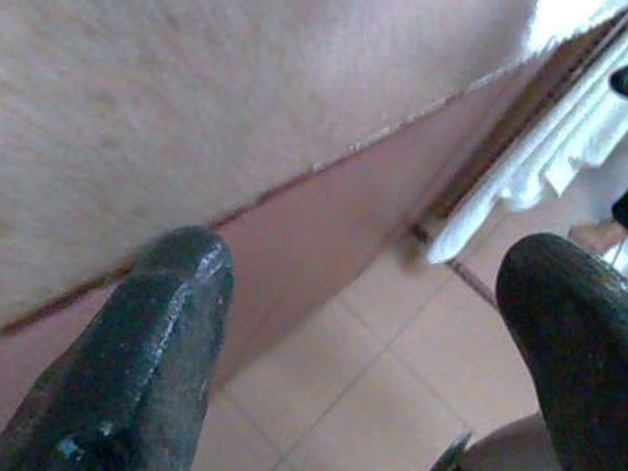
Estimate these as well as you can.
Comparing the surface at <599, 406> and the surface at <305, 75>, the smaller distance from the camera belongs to the surface at <599, 406>.
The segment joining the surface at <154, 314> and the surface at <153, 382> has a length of 1 cm.
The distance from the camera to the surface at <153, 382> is 6 cm.
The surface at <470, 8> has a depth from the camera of 14 cm.
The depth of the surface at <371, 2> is 10 cm.
